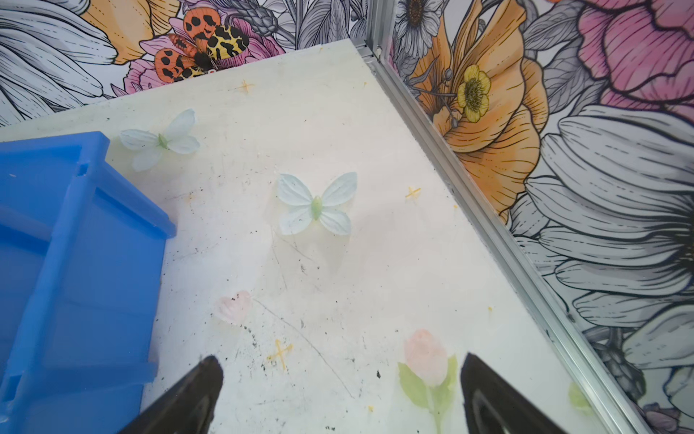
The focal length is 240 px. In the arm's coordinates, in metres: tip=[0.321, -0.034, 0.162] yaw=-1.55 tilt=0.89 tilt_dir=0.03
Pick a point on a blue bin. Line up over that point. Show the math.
Blue bin: pixel (85, 232)
Where the gripper would land: (339, 354)
Gap right in the image ≈ -0.187 m
Gap up in the image ≈ 0.080 m
Image right, in the arm's axes = (cos(yaw), sin(yaw)) = (cos(-1.55), sin(-1.55)) = (0.021, -1.000)
Image up, in the arm's axes = (-sin(yaw), cos(yaw)) = (1.000, 0.021)
Move = gap right × image right + gap up × image up = -0.187 × (0.021, -1.000) + 0.080 × (1.000, 0.021) = (0.076, 0.189) m
New position = tip + move = (0.321, -0.034) + (0.076, 0.189) = (0.397, 0.155) m
Length of the move = √(0.076² + 0.189²) = 0.204 m
Lined up already (within 0.02 m)? 0.204 ≥ 0.02, so no
